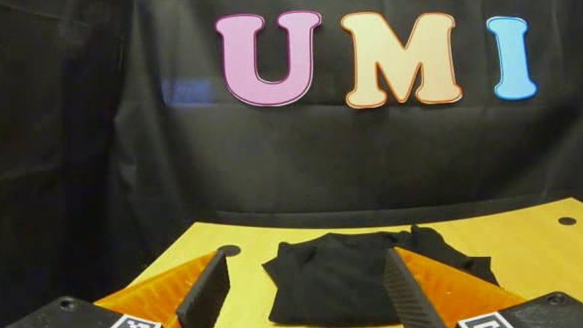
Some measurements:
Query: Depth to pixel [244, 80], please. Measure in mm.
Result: About 827 mm.
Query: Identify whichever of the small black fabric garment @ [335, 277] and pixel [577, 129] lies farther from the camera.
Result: Pixel [577, 129].
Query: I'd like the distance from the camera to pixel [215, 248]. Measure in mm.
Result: About 639 mm.
